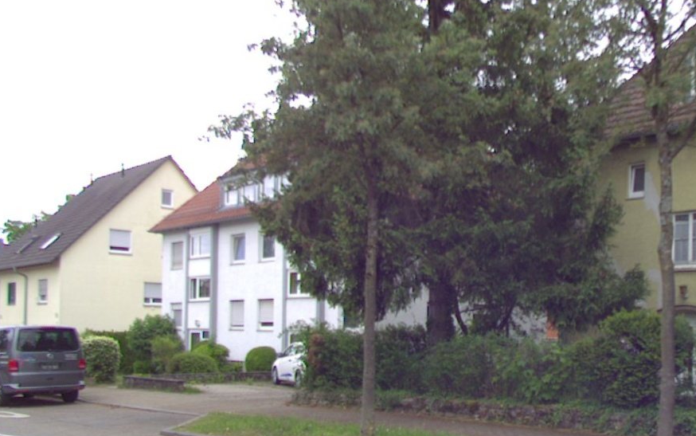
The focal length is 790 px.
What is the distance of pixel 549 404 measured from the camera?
41.8 feet

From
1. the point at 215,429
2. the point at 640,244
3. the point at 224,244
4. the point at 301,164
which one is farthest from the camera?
the point at 224,244

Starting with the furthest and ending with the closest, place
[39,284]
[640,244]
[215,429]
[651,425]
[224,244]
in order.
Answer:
[39,284] > [224,244] > [640,244] > [215,429] > [651,425]

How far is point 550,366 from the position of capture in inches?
514

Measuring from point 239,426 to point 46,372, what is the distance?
27.8 ft

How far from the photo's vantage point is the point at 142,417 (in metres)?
17.3

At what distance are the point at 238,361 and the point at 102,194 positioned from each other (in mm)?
20852

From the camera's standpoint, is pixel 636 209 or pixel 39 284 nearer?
pixel 636 209

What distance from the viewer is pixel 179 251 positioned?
128 ft

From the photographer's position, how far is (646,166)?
802 inches

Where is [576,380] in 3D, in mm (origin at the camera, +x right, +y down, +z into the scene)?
(3689, 2528, 12342)

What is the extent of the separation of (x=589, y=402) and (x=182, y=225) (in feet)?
92.6

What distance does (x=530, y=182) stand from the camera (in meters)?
16.2

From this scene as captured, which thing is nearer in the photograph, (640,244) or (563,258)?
(563,258)

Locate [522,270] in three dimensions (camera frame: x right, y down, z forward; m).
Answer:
(3.70, 1.06, 16.49)

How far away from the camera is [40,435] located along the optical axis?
1390cm

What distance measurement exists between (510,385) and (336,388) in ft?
15.3

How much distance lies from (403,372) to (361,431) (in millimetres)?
4347

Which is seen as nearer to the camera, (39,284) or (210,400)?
(210,400)

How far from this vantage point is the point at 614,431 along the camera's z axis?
37.2ft

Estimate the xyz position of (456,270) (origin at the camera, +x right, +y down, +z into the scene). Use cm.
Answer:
(217, 101, 1567)

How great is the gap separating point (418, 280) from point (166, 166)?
34.5 m

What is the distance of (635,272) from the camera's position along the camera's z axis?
663 inches
